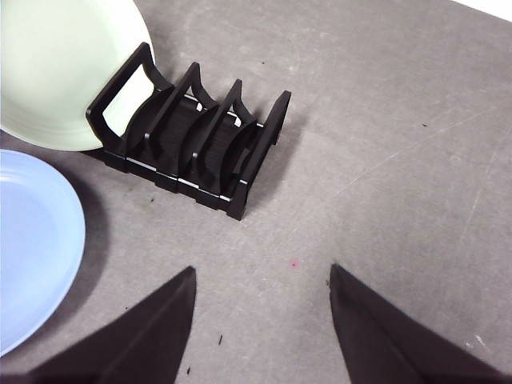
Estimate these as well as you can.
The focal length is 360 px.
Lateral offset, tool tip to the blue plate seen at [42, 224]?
Left: 20.9cm.
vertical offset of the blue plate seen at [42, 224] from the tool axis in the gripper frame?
Down: 8.1cm.
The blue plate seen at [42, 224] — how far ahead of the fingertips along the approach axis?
20.4cm.
